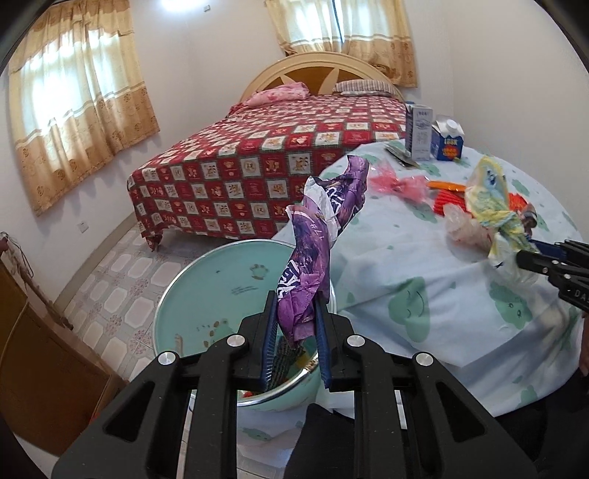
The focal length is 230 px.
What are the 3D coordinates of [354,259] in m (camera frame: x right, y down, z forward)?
(0.065, 0.018, 0.245)

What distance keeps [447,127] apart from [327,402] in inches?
22.19

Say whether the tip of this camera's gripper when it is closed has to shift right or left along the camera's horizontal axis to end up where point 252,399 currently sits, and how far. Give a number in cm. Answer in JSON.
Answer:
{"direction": "left", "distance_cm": 3.5}

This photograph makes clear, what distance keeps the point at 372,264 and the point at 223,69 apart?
3.10 meters

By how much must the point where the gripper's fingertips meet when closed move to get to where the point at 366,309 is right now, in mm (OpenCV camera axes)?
(76, 36, 96)

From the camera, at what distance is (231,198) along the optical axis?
3.056 feet

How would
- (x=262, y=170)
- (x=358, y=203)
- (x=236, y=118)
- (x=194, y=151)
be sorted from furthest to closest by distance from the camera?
(x=236, y=118)
(x=194, y=151)
(x=262, y=170)
(x=358, y=203)

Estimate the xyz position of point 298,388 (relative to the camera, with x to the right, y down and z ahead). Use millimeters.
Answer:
(3, 142, 188)

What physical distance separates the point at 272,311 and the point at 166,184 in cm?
113.0

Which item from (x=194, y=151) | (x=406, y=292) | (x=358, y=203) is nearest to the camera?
(x=358, y=203)

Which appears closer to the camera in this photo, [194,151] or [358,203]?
[358,203]

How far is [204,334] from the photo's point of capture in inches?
12.67

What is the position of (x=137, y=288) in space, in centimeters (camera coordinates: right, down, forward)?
(-96.4, 28.1, 113.2)

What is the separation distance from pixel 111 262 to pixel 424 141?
2.07 m

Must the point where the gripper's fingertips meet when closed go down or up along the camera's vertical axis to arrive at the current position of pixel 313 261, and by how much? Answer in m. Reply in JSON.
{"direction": "up", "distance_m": 0.025}

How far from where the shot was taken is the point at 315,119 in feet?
2.89

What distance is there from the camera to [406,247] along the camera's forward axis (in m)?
0.24

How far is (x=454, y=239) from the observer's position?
238mm

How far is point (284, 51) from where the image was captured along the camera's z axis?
1.92 m

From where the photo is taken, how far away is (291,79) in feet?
6.95

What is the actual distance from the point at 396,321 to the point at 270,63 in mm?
2876

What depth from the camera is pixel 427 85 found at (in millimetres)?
1750

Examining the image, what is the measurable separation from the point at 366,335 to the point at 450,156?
478 mm

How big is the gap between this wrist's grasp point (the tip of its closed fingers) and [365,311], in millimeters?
129

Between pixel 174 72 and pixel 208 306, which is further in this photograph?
pixel 174 72

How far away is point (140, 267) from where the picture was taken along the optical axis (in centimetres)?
128.1

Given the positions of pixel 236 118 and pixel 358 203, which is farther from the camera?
pixel 236 118
